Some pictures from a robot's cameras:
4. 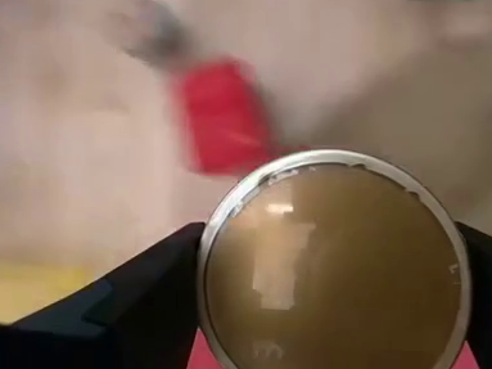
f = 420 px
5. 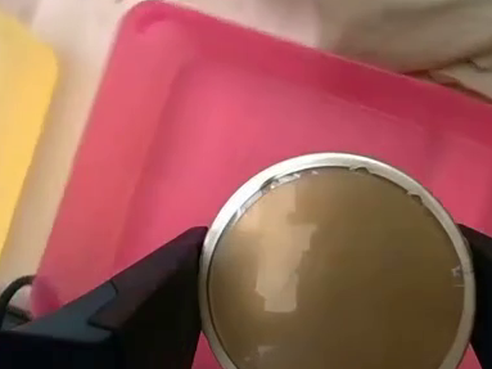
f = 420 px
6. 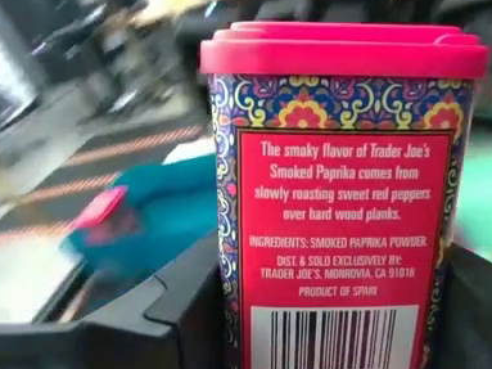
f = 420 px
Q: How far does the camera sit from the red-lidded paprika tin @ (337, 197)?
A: 6.6 centimeters.
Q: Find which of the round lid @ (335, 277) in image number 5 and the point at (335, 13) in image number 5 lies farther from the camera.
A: The point at (335, 13) in image number 5.
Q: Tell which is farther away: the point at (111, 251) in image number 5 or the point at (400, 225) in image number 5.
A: The point at (111, 251) in image number 5.
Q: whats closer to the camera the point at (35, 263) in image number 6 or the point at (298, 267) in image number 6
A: The point at (298, 267) in image number 6.
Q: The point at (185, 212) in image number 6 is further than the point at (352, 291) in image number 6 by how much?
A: 55.6 centimeters.
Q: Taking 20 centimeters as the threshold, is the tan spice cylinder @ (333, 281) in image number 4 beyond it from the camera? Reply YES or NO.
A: NO.
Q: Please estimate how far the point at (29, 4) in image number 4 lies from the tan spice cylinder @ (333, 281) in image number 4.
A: 36.8 centimeters.
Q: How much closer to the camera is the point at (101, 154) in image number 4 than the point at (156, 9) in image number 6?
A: 184.7 centimeters.
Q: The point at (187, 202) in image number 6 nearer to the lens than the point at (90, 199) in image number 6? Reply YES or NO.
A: YES.
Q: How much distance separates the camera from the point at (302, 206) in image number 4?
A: 8.7 centimeters.
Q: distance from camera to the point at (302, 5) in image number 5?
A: 27.2 centimeters.
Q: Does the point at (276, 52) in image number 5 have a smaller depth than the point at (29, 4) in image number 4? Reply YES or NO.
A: YES.
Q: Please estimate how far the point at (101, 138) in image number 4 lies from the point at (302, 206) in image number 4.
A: 28.9 centimeters.
